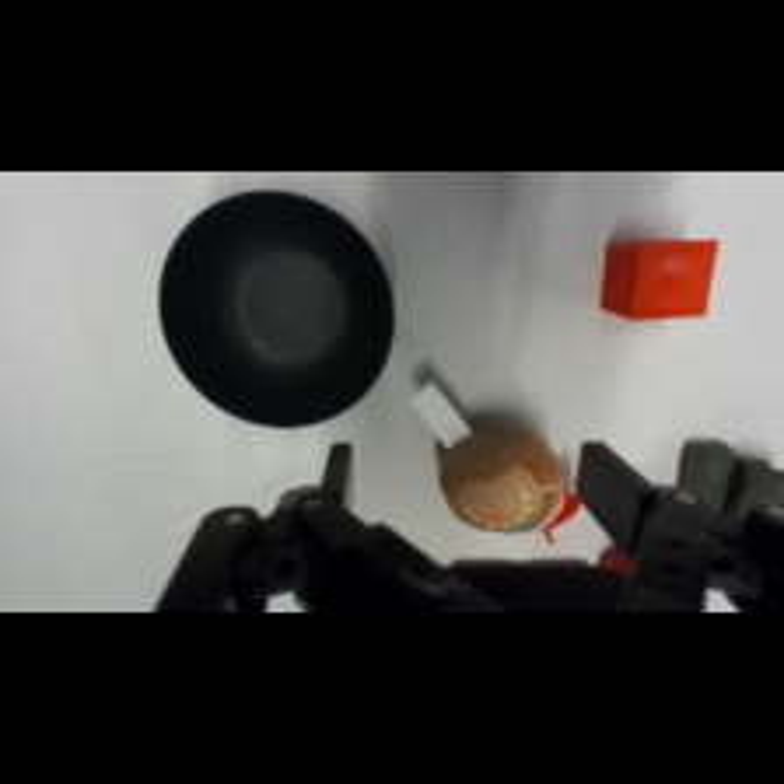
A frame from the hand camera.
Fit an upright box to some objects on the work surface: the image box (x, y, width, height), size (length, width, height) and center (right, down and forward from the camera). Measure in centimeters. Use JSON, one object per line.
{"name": "red box", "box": [602, 242, 116, 80], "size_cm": [6.1, 5.5, 5.1], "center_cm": [20.4, -8.8, 33.6]}
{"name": "black bowl", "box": [161, 192, 235, 235], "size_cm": [17.1, 16.8, 6.0], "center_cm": [-8.5, -6.2, 34.6]}

